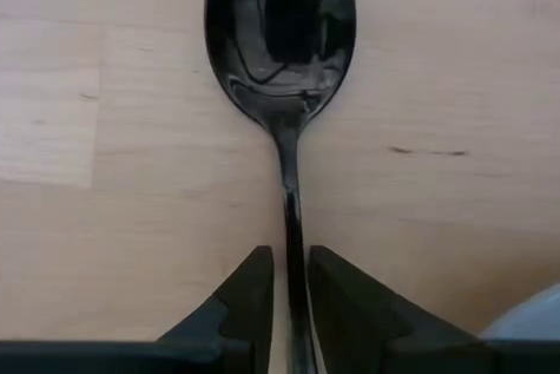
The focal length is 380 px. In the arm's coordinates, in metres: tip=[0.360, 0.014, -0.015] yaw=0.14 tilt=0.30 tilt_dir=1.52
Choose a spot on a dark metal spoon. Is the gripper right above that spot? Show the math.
Dark metal spoon: pixel (280, 40)
Spot straight below the gripper: (286, 264)
Gap right in the image ≈ -0.004 m
Gap up in the image ≈ 0.057 m
Image right, in the arm's axes = (cos(yaw), sin(yaw)) = (cos(0.14), sin(0.14)) = (0.990, 0.140)
Image up, in the arm's axes = (-sin(yaw), cos(yaw)) = (-0.140, 0.990)
Move = gap right × image right + gap up × image up = -0.004 × (0.990, 0.140) + 0.057 × (-0.140, 0.990) = (-0.012, 0.056) m
New position = tip + move = (0.360, 0.014) + (-0.012, 0.056) = (0.348, 0.070) m
Distance to move = √((-0.012)² + 0.056²) = 0.057 m
Lined up (within 0.02 m)? 0.057 ≥ 0.02, so no
